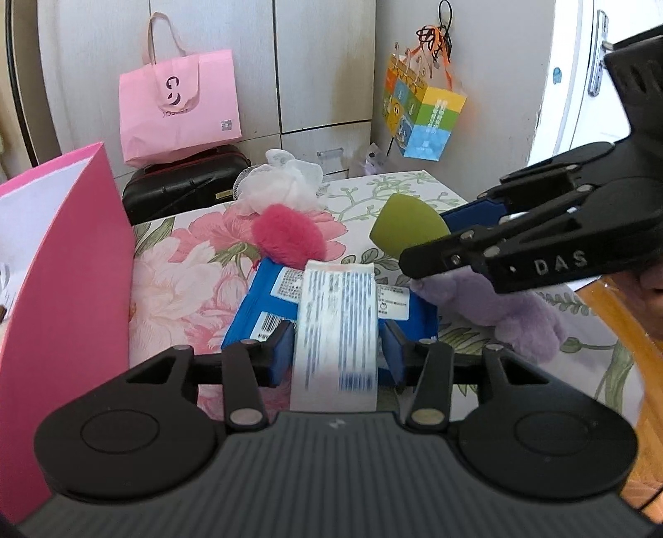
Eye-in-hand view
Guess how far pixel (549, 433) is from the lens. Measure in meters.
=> 0.045
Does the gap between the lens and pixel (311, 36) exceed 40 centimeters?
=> Yes
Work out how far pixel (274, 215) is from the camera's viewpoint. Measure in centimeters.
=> 22.1
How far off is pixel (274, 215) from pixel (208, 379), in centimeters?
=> 14.9
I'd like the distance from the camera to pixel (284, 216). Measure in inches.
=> 8.8
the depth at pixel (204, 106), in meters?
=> 0.652
